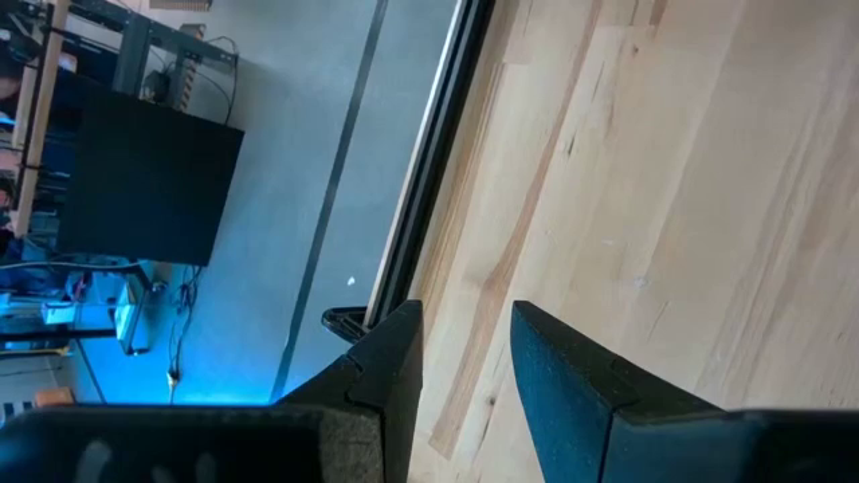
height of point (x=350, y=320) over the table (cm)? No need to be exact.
2 centimeters
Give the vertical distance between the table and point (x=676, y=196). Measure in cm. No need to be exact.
0 centimeters
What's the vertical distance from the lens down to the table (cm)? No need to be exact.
29 centimeters
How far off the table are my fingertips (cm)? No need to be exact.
20 centimeters
